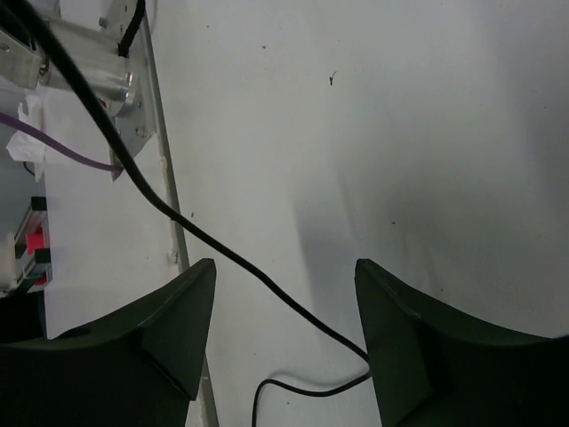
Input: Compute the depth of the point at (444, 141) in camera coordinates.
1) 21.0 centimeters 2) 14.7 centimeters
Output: 2) 14.7 centimeters
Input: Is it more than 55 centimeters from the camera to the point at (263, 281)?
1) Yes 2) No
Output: 2) No
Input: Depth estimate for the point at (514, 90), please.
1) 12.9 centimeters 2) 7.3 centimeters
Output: 1) 12.9 centimeters
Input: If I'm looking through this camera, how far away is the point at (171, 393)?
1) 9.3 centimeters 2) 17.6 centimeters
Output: 1) 9.3 centimeters
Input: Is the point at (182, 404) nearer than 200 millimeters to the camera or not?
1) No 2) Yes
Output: 2) Yes
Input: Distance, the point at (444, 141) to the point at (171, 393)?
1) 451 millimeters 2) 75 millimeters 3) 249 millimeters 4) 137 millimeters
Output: 4) 137 millimeters
